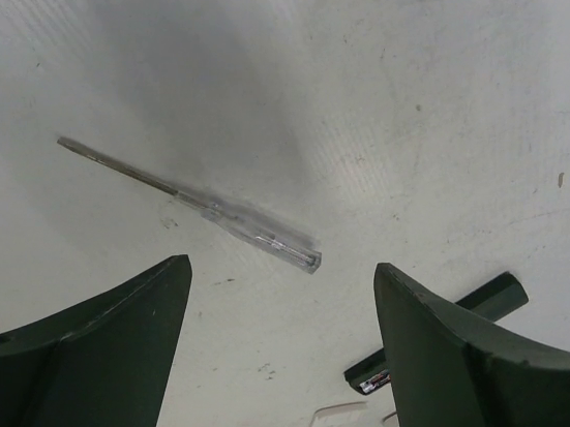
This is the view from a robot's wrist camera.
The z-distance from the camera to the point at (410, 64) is 17.6 cm.
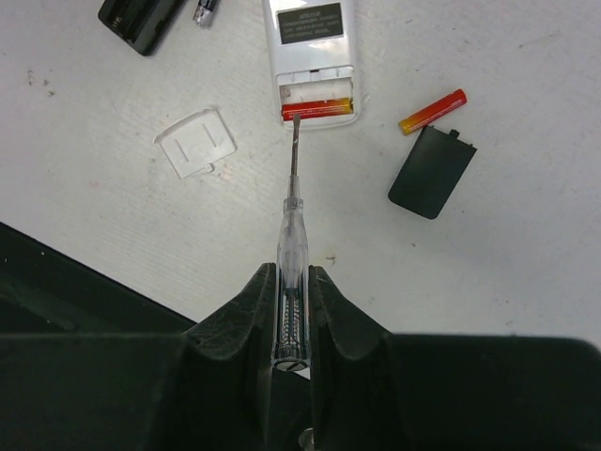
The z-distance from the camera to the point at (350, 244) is 27.4 cm.
